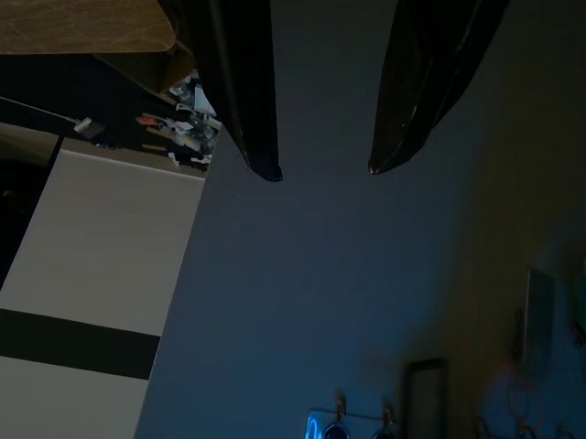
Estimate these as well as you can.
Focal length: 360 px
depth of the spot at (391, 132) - 9 cm.
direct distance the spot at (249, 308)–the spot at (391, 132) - 30 cm.
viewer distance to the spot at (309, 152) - 41 cm.
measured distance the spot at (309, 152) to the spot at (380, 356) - 23 cm.
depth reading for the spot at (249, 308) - 36 cm.
